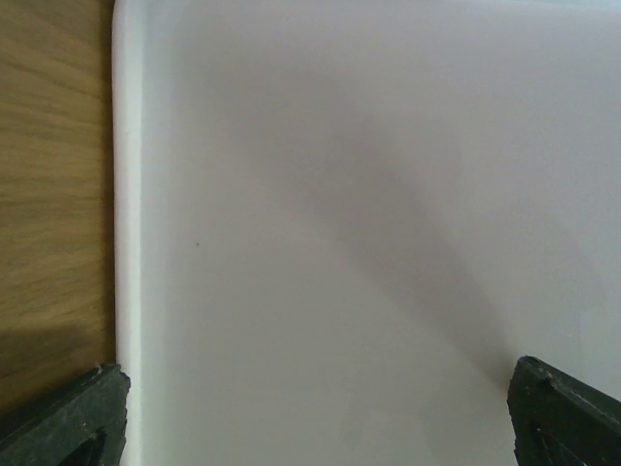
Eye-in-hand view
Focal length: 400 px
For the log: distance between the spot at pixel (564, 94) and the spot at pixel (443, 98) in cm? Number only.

3.2

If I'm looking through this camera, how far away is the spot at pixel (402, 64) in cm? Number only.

10.2

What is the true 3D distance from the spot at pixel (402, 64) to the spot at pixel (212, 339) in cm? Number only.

8.4

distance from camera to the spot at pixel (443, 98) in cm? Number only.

10.2

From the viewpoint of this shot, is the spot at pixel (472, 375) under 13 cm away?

Yes.

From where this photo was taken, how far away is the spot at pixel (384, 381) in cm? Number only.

10.4

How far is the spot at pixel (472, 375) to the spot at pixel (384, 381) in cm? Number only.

2.3

